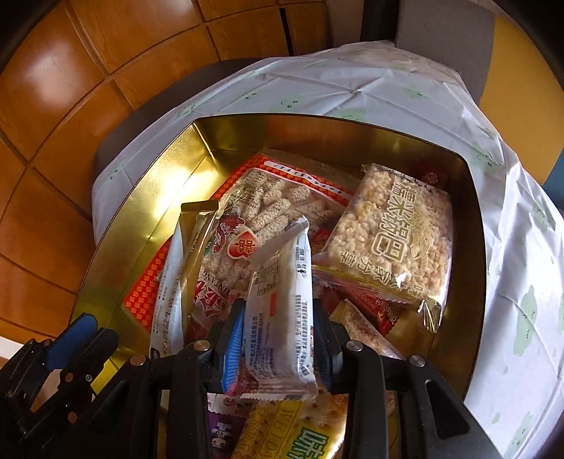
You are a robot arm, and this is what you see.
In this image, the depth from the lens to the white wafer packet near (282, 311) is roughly 9 centimetres.
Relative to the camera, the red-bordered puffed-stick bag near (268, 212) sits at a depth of 16 centimetres.
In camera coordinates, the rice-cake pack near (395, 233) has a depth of 11 centimetres.
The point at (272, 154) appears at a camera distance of 20 centimetres.
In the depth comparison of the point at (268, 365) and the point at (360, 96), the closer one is the point at (268, 365).
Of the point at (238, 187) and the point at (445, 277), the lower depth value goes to the point at (445, 277).
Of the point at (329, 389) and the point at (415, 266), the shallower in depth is the point at (329, 389).
